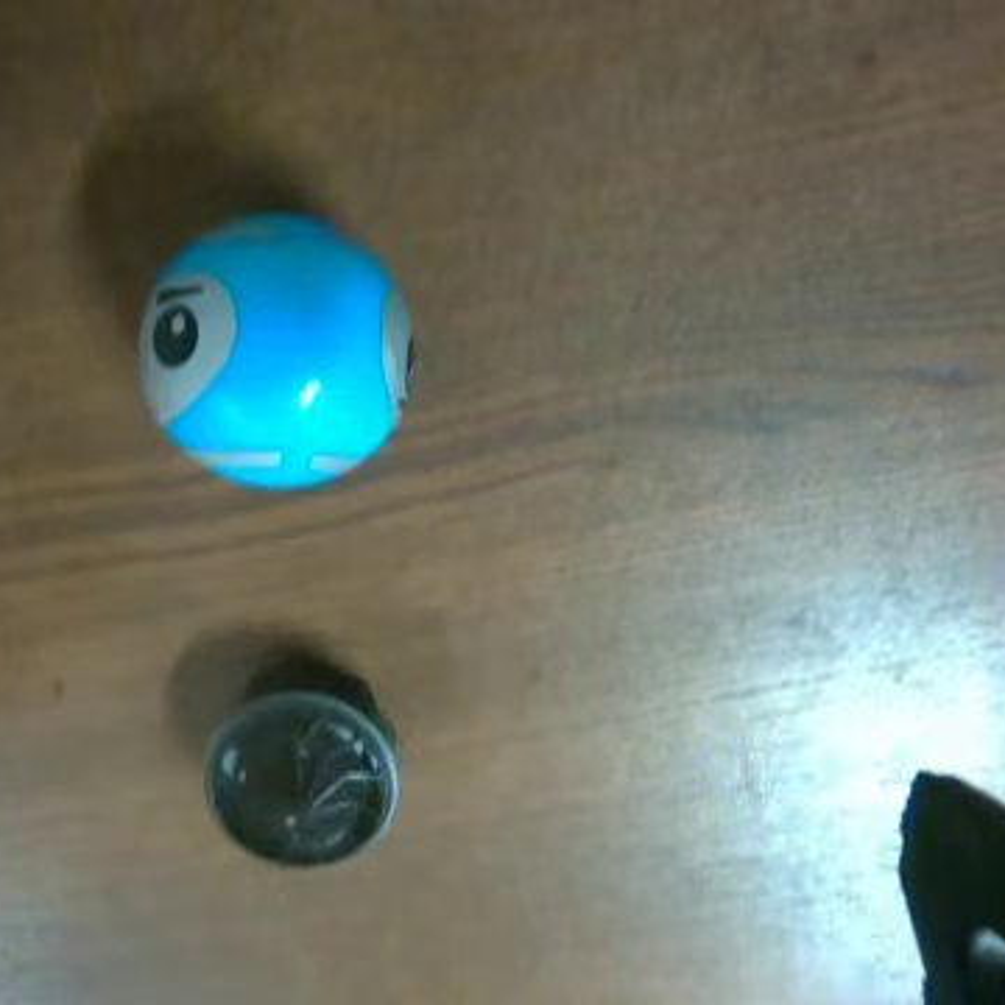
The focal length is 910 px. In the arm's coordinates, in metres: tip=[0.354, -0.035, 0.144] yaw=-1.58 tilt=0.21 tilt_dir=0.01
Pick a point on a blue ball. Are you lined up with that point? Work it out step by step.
Blue ball: pixel (277, 322)
Spot straight below the gripper: (422, 503)
Gap right in the image ≈ -0.028 m
Gap up in the image ≈ 0.050 m
Image right, in the arm's axes = (cos(yaw), sin(yaw)) = (cos(-1.58), sin(-1.58)) = (-0.009, -1.000)
Image up, in the arm's axes = (-sin(yaw), cos(yaw)) = (1.000, -0.009)
Move = gap right × image right + gap up × image up = -0.028 × (-0.009, -1.000) + 0.050 × (1.000, -0.009) = (0.050, 0.028) m
New position = tip + move = (0.354, -0.035) + (0.050, 0.028) = (0.404, -0.007) m
Distance to move = √(0.050² + 0.028²) = 0.057 m
Lined up (within 0.02 m)? 0.057 ≥ 0.02, so no
